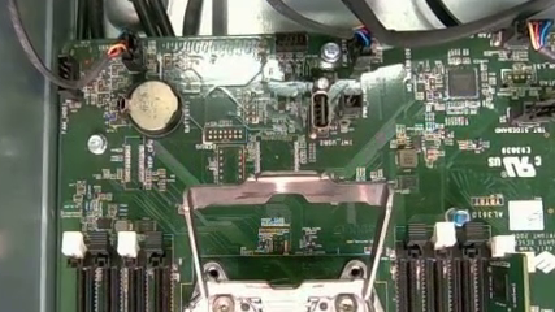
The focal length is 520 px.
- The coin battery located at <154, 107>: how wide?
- Approximately 0.021 metres.
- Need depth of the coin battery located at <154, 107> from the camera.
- Approximately 0.202 metres.
